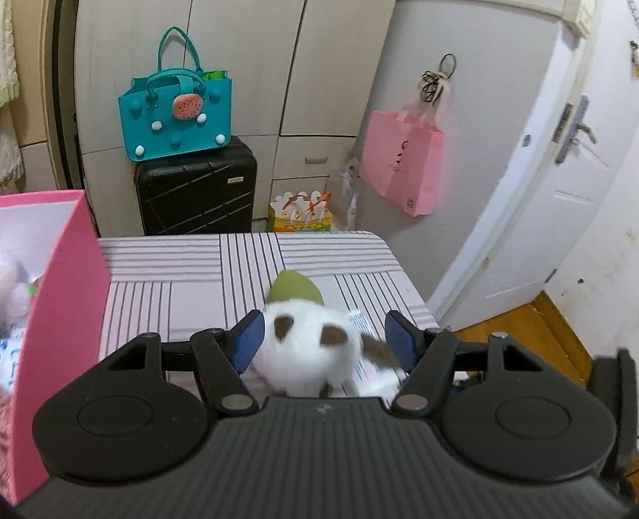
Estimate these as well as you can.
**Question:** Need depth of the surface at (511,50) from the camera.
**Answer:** approx. 0.519 m

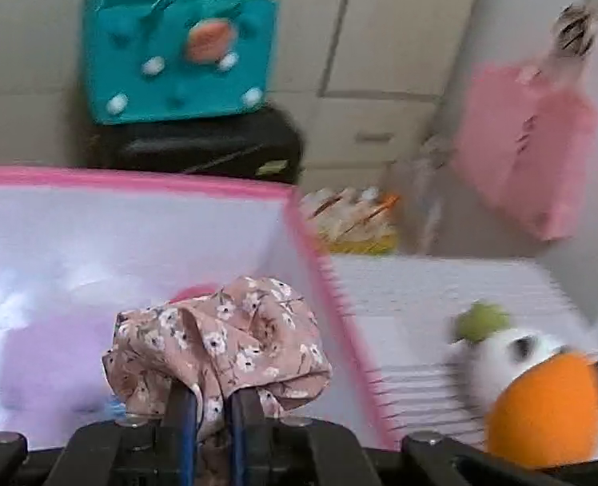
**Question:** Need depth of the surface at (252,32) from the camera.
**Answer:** approx. 0.906 m

